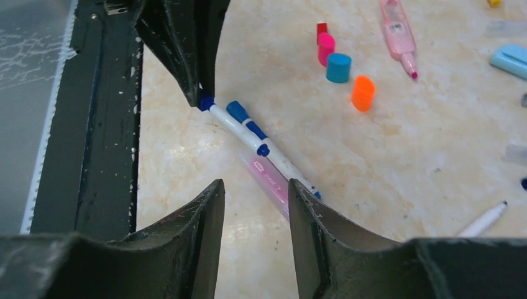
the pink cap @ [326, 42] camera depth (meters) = 0.30
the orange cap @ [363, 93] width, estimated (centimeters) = 2
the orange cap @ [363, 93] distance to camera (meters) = 0.27
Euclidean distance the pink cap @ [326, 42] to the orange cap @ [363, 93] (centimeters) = 8
